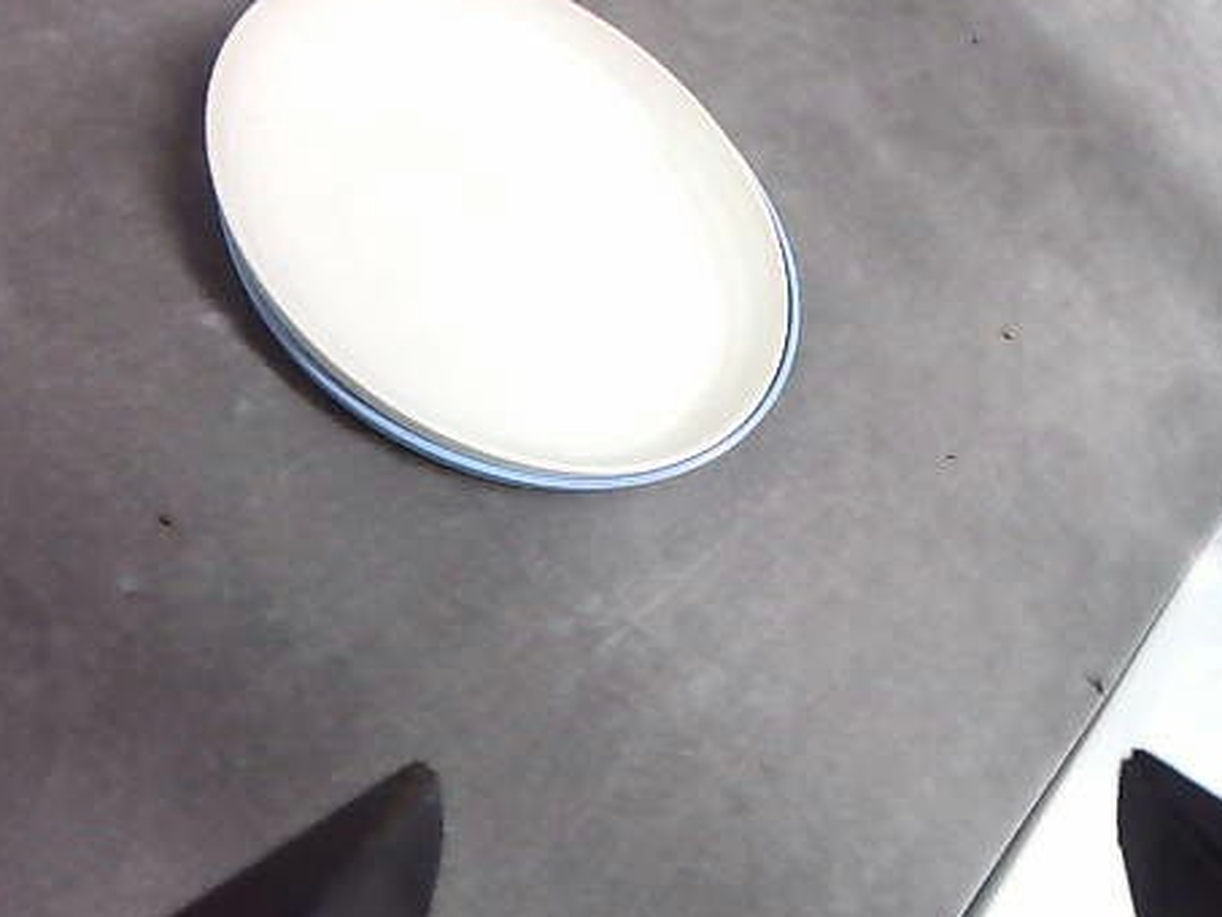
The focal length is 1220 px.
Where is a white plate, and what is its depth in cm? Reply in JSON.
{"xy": [492, 214], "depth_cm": 44.1}
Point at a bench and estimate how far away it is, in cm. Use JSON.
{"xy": [713, 662], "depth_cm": 40.5}
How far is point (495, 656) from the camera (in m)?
0.370
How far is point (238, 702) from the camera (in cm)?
33.0
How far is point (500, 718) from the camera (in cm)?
36.2
